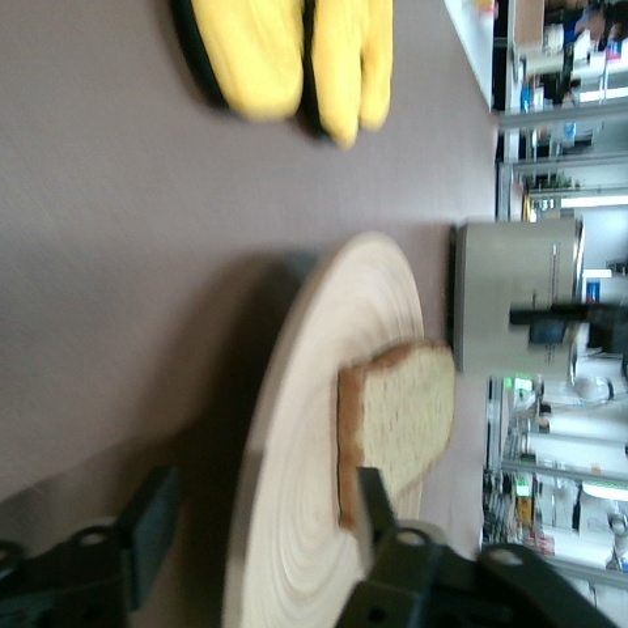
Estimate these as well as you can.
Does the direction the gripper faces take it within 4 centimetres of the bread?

Nope.

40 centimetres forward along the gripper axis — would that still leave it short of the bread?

Nope.

